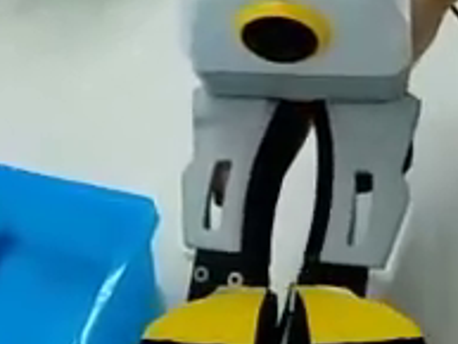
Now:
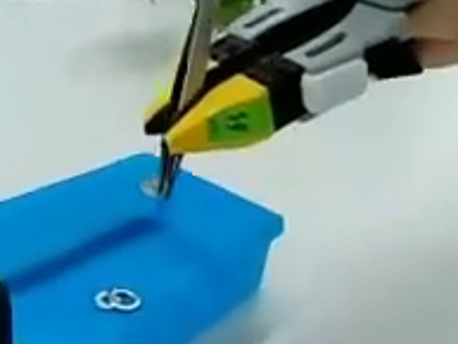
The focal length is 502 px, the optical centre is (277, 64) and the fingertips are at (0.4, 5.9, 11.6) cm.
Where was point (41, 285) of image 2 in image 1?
out of view
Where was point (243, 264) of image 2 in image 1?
[128, 271]
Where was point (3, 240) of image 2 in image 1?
out of view
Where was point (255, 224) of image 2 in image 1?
[122, 216]
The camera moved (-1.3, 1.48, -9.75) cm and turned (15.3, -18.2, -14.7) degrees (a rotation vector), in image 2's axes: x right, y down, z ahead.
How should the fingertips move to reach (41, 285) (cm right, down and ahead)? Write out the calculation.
Same point in image 1: out of view, so can't triangulate
Depth by eye ≈ 25.3 cm
Right of the camera ≈ -14.0 cm
Down from the camera ≈ 13.1 cm
From the fingertips = (right, down, depth) - fingertips = (-14.0, 13.1, 25.3) - (0.4, 5.9, 11.6) = (-14.4, 7.2, 13.7) cm
Between the fingers? no
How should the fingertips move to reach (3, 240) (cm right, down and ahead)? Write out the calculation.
Same point in image 1: out of view, so can't triangulate
Depth by eye ≈ 24.6 cm
Right of the camera ≈ -15.9 cm
Down from the camera ≈ 10.2 cm
From the fingertips = (right, down, depth) - fingertips = (-15.9, 10.2, 24.6) - (0.4, 5.9, 11.6) = (-16.3, 4.3, 13.0) cm
Between the fingers? no
